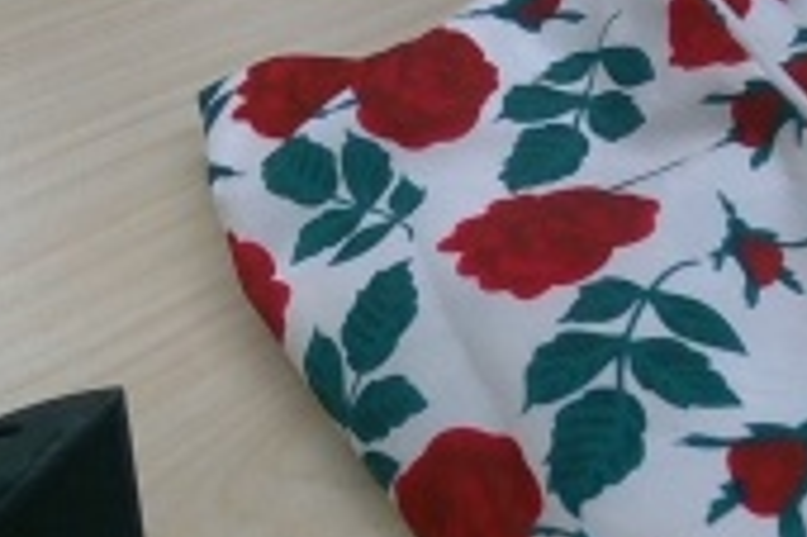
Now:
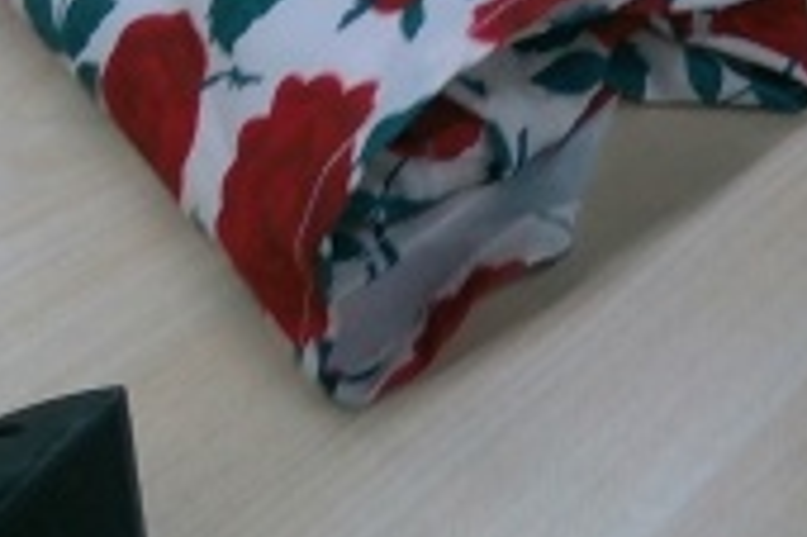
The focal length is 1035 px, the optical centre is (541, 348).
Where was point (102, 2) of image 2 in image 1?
[408, 397]
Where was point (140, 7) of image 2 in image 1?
[456, 417]
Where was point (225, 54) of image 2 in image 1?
[568, 512]
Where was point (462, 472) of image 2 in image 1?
out of view
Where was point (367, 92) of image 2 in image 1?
out of view
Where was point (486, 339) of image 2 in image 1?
out of view
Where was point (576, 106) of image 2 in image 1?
out of view
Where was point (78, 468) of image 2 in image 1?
on the gripper
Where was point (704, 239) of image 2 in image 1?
out of view
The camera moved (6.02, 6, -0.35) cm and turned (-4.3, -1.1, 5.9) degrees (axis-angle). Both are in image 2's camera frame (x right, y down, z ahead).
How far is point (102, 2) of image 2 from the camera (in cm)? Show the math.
Match in image 1: (408, 397)
Lens distortion: small
Without the rotation = (408, 397) rotated by (4.3, 1.1, -5.9) degrees = (430, 332)
Parallax in y = 332 - 2 = 330 px
Pixels from centre = 332 - 348 = -16 px
Depth = (focal length * move down - pixels from centre * move ahead) / parallax = (1035 * 6 - (-16) * (-0.35)) / 330 = (6210 - 5.6) / 330 = 6204.4 / 330 = 18.8 cm
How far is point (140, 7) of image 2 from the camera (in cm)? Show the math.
Match in image 1: (456, 417)
Lens distortion: small
Without the rotation = (456, 417) rotated by (4.3, 1.1, -5.9) degrees = (480, 347)
Parallax in x = 480 - 140 = 340 px
Pixels from centre = 480 - 541 = -61 px
Depth = (focal length * move right - pixels from centre * move ahead) / parallax = (1035 * 6.02 - (-61) * (-0.35)) / 340 = (6230.7 - 21.35) / 340 = 6209.35 / 340 = 18.3 cm
